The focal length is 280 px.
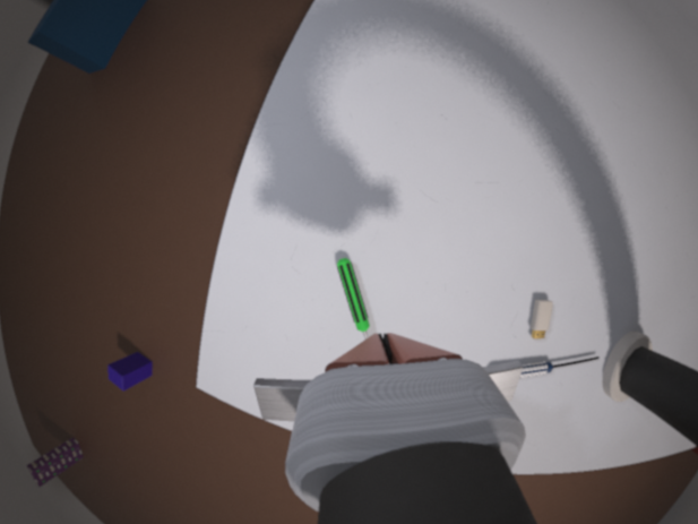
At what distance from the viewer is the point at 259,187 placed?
0.25m

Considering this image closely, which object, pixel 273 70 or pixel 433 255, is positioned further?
pixel 273 70

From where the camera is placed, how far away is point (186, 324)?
3.271ft

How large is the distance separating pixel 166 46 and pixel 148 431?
7.004 ft

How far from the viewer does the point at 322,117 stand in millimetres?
242

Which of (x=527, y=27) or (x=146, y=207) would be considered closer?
(x=527, y=27)

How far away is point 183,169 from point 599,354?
51.86 inches

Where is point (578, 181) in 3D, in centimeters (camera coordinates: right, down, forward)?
(24.1, -8.4, 21.5)

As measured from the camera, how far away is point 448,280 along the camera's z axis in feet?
0.78

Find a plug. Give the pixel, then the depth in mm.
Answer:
(541, 318), 218 mm

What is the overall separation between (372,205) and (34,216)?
2.70m

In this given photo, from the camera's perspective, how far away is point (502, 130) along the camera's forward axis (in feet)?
0.73

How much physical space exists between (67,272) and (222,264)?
1840 millimetres

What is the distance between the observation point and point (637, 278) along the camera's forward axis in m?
0.21

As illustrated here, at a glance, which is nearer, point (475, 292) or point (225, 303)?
point (475, 292)

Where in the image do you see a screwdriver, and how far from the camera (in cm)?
(353, 295), 23.4 cm

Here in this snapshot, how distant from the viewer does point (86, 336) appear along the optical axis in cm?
110.7

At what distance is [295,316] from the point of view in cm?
25.4

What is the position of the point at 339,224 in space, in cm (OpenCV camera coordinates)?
(-0.8, -3.3, 24.5)
